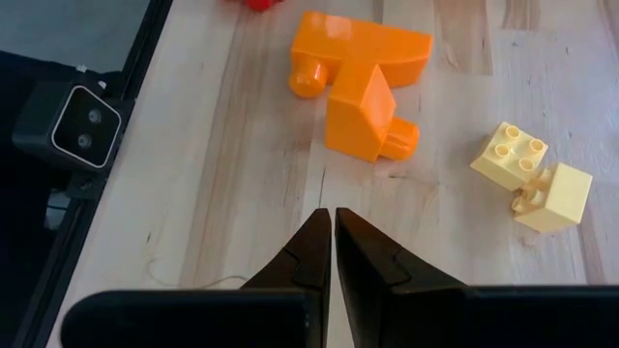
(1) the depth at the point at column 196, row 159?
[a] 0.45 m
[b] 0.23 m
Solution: [b]
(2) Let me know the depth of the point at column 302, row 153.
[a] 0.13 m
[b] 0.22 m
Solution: [b]
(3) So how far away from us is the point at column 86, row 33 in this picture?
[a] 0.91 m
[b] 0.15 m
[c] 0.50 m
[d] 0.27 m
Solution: [d]
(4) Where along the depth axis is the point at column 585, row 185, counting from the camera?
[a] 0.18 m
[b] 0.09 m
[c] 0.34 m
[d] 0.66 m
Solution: [a]
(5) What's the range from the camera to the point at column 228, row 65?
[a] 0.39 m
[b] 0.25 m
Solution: [b]
